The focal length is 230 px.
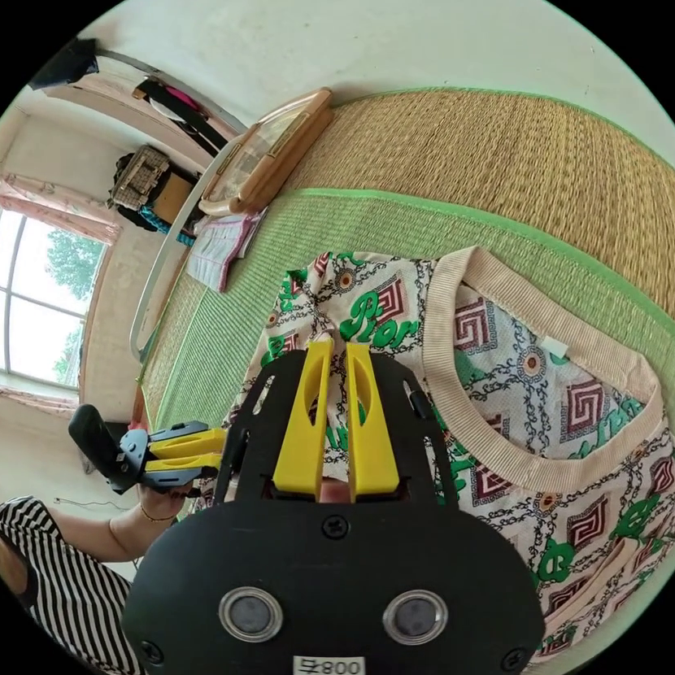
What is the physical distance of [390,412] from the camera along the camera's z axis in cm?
7.9

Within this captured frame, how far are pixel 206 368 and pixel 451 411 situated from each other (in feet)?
1.11

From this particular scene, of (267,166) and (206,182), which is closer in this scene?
(267,166)

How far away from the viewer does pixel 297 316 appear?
0.21 metres

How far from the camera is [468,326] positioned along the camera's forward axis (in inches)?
5.08

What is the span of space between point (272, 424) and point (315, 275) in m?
0.16

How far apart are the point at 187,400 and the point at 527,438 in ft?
1.50

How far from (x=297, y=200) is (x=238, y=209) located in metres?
0.10

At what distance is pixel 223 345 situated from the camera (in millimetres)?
301

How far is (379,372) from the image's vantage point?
0.319 feet

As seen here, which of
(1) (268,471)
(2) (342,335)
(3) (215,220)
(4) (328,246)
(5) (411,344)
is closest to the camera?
(1) (268,471)

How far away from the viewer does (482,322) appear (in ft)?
0.41

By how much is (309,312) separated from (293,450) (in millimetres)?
149

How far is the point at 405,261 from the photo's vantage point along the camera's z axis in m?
0.17

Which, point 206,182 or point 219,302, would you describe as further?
point 206,182

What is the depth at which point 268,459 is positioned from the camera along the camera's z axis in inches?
2.45

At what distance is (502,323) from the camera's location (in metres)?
0.12

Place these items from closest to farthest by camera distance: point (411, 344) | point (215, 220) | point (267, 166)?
1. point (411, 344)
2. point (267, 166)
3. point (215, 220)

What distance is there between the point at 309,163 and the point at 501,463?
41.4 centimetres

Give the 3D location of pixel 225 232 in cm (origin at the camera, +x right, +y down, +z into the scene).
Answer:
(-21.0, -19.9, 37.7)

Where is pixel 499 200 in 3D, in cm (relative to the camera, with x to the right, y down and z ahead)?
(12.4, -10.7, 13.1)

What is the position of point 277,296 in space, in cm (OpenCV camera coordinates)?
(-6.8, -4.7, 25.1)

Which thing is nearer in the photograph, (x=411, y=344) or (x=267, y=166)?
(x=411, y=344)
